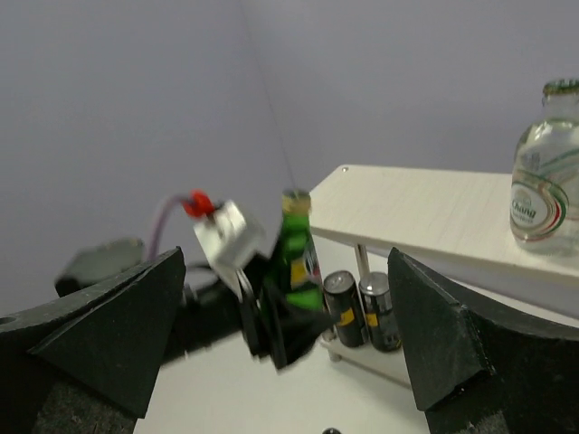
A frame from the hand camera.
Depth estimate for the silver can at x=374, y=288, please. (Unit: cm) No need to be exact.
About 57 centimeters
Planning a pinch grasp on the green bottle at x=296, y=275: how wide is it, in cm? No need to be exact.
About 4 centimeters
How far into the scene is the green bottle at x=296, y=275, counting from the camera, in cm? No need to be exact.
About 35 centimeters
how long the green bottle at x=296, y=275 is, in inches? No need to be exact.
About 5 inches
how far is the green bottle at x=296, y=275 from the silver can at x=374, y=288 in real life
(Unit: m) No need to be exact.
About 0.27 meters
